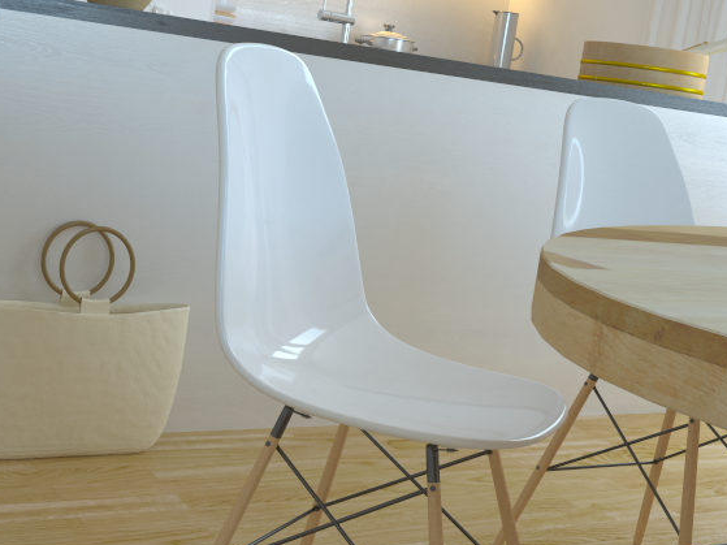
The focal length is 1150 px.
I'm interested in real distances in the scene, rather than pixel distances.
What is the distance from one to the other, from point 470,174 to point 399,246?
0.27 meters

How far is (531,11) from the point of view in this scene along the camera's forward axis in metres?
5.92

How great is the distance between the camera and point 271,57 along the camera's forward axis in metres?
1.64

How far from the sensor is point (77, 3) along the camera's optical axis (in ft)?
7.62

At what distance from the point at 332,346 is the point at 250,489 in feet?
0.91

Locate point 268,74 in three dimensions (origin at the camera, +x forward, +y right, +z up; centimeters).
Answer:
(164, -14, 28)

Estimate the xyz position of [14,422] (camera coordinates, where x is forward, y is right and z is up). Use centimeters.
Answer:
(231, -71, -30)

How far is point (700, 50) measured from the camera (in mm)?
3529

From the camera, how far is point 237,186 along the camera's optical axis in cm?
152

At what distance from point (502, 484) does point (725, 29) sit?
3.68 meters

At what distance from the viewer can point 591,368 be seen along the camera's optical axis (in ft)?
3.20

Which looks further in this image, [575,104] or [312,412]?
[575,104]

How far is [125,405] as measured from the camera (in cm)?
244

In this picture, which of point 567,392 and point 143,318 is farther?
point 567,392

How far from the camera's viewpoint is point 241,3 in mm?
5167

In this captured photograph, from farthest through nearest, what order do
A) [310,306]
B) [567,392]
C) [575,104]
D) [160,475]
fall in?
[567,392]
[160,475]
[575,104]
[310,306]

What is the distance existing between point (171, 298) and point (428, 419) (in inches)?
47.6

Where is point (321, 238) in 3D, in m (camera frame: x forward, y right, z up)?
(1.75, -0.06, 0.05)

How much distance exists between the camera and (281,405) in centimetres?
285

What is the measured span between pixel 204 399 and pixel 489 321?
2.82ft

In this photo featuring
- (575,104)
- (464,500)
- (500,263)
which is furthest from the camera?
(500,263)

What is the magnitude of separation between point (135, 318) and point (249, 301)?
3.03 ft
